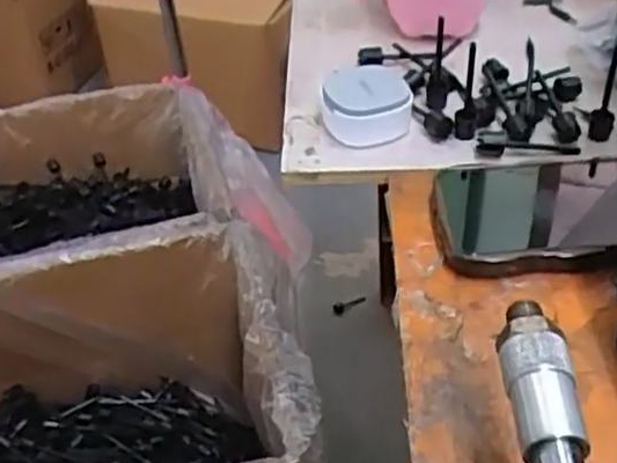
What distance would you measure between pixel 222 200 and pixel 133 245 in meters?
0.109

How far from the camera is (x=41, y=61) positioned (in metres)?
1.850

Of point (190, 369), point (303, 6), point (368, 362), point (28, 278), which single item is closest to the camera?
point (303, 6)

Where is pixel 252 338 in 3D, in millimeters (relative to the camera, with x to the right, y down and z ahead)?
(-50, 98, 718)

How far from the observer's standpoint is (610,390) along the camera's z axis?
0.328 m

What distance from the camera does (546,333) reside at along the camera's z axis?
26.1cm

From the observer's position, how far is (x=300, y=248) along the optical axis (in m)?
1.009

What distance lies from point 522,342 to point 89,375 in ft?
2.385

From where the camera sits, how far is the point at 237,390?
0.926 meters

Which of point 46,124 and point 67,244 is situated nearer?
point 67,244

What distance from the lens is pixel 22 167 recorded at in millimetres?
1086

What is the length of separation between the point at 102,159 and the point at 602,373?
0.894 metres

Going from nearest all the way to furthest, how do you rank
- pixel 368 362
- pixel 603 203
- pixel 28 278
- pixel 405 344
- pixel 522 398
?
pixel 522 398
pixel 405 344
pixel 603 203
pixel 28 278
pixel 368 362

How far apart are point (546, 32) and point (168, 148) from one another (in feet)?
2.083

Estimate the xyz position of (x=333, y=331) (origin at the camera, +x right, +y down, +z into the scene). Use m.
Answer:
(0.043, 0.165, 1.279)

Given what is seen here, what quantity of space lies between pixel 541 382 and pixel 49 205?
0.897 meters

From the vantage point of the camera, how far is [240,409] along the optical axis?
3.135 ft

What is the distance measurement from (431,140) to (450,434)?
21.5 cm

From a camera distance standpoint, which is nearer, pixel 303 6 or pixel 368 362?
pixel 303 6

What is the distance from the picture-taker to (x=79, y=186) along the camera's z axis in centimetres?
103.7

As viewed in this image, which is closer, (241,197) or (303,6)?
(303,6)

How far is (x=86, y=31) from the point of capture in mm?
1829

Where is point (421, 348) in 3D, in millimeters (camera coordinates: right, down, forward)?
(53, 55, 359)
